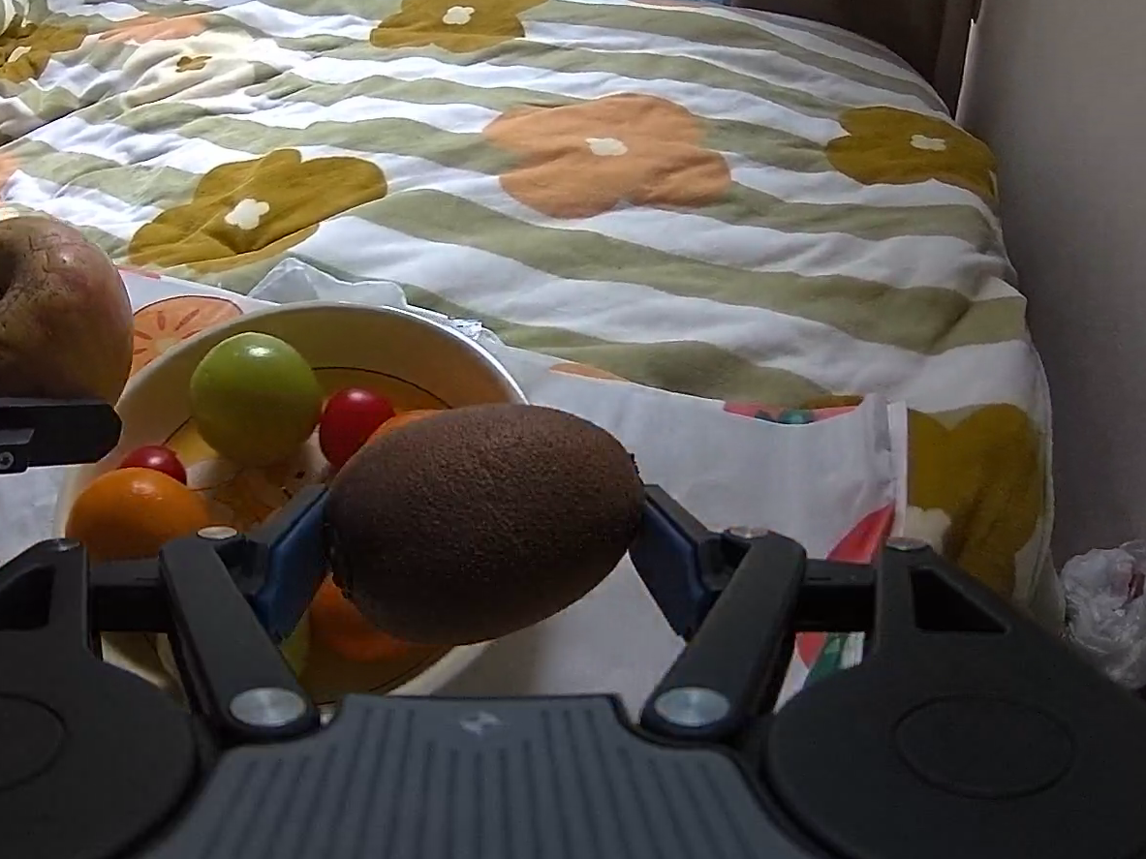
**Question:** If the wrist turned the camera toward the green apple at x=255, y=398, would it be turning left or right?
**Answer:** left

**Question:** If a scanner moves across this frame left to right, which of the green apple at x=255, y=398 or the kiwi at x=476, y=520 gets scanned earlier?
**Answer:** the green apple

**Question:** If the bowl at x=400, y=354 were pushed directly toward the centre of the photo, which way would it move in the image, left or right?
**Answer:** right

